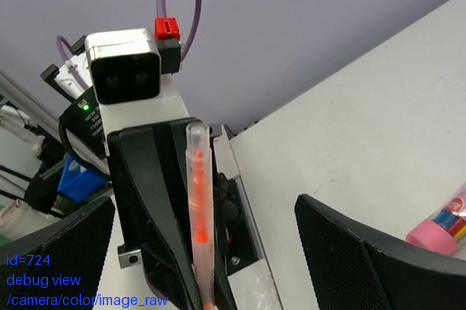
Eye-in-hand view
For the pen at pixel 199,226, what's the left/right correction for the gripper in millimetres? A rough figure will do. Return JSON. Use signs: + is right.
{"right_mm": -2}
